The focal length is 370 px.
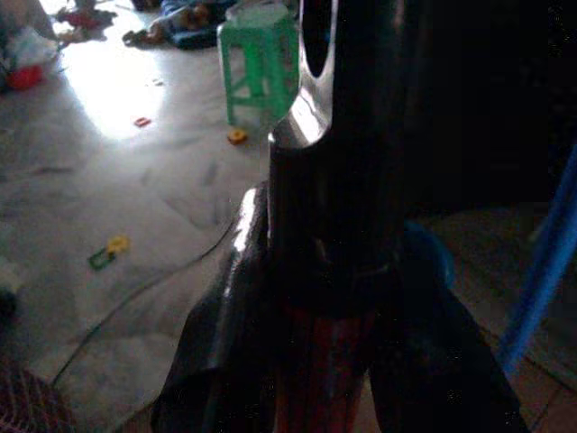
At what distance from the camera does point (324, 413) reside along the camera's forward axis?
8.3 centimetres

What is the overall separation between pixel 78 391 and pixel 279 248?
3.482ft

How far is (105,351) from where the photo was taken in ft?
3.117

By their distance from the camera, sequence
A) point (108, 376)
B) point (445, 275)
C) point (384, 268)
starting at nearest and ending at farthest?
1. point (384, 268)
2. point (445, 275)
3. point (108, 376)

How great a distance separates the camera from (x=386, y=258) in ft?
0.204

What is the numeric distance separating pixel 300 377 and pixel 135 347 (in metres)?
1.014

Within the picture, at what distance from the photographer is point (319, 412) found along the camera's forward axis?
0.272 ft

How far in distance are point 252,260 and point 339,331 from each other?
21mm

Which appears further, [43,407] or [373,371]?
[43,407]

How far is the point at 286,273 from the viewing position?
0.211 ft

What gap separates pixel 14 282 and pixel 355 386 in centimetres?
135.3

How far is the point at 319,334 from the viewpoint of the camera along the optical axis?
68 millimetres

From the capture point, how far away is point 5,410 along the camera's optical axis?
64.1cm

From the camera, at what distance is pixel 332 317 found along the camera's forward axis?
6.6cm

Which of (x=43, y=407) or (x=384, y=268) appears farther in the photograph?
(x=43, y=407)

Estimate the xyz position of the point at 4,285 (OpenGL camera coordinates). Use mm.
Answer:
(-848, -205, -1068)

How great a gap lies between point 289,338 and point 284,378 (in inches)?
0.61

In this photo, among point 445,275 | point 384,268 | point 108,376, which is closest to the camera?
point 384,268

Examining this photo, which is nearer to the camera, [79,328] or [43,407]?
[43,407]

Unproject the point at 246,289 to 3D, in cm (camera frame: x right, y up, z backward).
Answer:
(-0.8, -1.3, -6.4)

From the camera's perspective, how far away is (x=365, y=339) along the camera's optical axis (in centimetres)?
7.0

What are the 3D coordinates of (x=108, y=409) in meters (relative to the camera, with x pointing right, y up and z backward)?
(-0.433, -0.454, -0.852)
